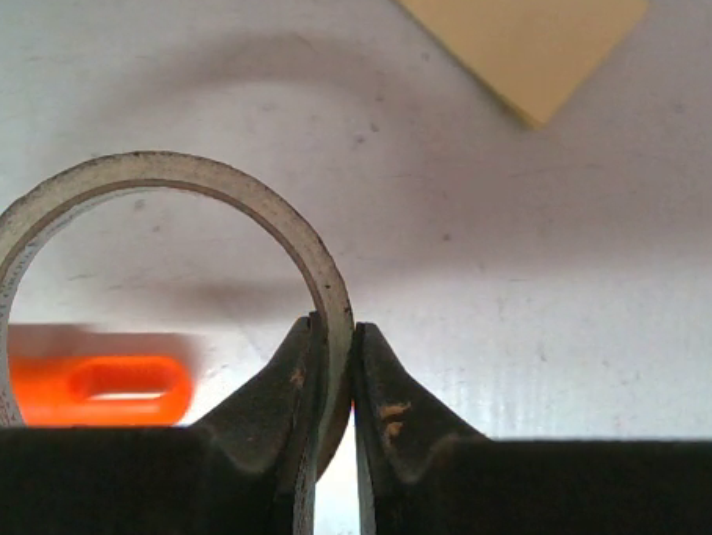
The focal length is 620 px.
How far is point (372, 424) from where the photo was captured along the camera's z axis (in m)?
0.092

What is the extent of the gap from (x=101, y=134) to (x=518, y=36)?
0.139 meters

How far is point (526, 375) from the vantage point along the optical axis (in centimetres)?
22.7

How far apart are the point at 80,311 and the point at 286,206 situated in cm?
10.5

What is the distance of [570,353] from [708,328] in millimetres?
55

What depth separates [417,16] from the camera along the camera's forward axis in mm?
201

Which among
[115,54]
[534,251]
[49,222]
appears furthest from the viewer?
[534,251]

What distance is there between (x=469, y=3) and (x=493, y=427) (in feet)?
0.484

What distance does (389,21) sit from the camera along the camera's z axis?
20.2 centimetres

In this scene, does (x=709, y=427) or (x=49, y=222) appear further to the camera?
(x=709, y=427)

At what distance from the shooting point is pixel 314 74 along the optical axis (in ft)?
0.662

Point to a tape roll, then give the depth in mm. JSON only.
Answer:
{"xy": [146, 179], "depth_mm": 140}

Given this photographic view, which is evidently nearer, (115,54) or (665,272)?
(115,54)

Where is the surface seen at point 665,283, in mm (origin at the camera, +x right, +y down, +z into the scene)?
(113, 6, 228)

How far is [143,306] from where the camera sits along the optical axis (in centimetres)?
20.7

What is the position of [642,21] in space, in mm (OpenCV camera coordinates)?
(98, -84, 212)

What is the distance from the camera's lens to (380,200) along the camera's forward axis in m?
0.211

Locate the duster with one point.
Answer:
(21, 388)

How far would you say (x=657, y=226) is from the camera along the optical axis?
224mm
